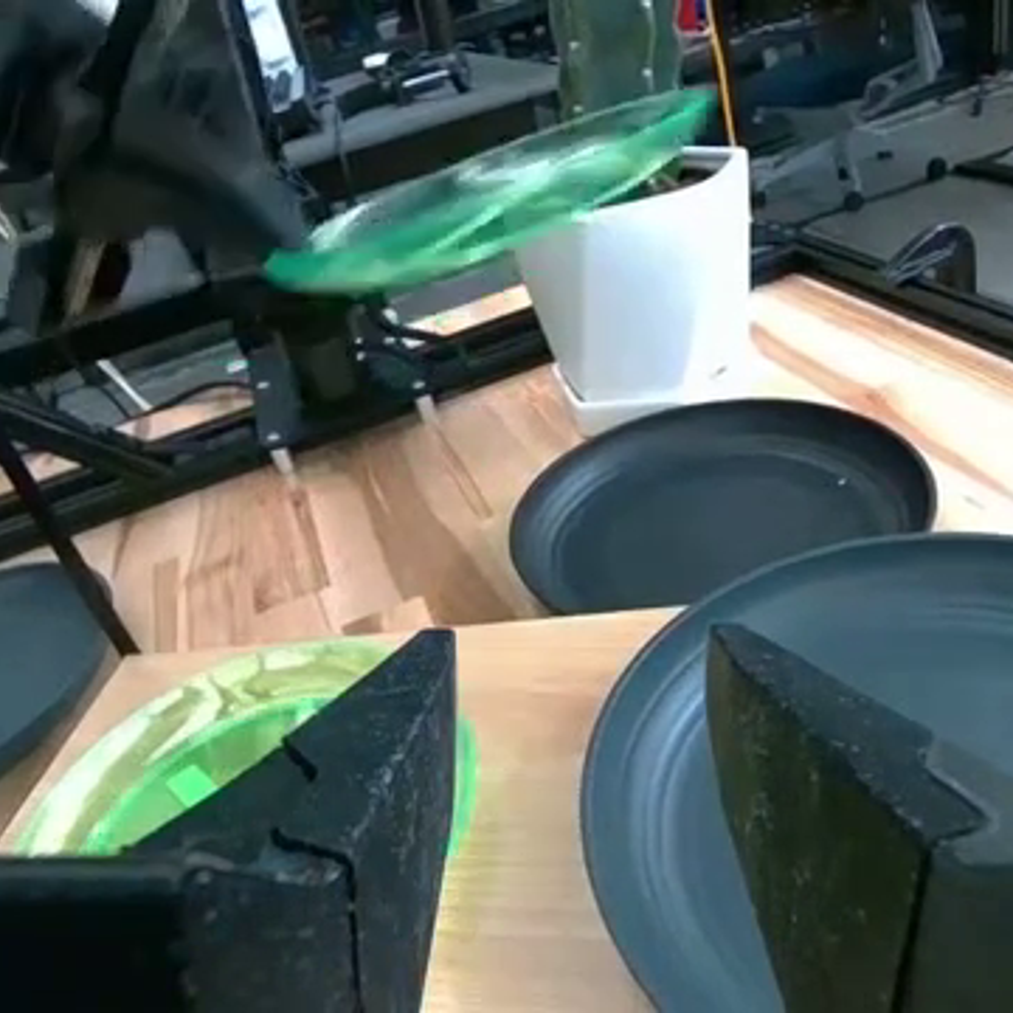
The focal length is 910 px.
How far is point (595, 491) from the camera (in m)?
0.49
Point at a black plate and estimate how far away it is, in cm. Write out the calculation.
Position in the image: (721, 488)
Edge pixels: (512, 558), (899, 437)
Span in the image = √((899 − 512)² + (558 − 437)²) = 405 px
Actual span ≈ 20.0 cm
Depth = focal length × actual span / span in the image = 910 × 20.0 / 405 = 44.9 cm
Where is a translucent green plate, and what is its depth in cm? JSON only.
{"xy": [215, 721], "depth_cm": 34.7}
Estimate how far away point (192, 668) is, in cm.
39.1
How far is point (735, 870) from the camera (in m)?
0.24
